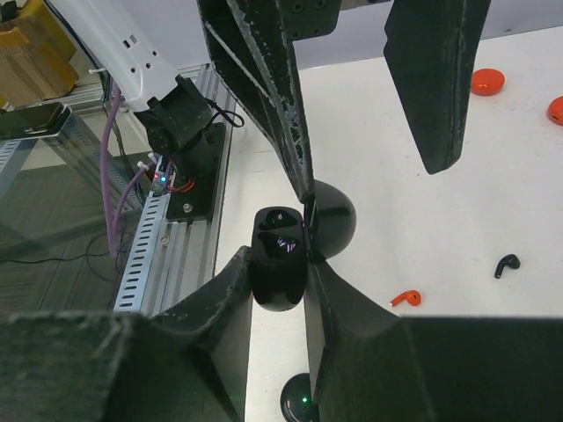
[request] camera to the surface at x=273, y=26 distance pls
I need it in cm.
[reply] approximately 10.3 centimetres
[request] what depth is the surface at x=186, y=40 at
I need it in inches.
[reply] approximately 27.3 inches
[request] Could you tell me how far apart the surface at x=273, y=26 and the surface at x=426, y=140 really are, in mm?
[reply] approximately 77 millimetres
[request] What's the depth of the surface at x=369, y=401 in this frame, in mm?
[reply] approximately 53 millimetres
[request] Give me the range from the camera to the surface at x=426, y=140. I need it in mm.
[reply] approximately 140 millimetres
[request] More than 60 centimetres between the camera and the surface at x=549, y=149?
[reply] no
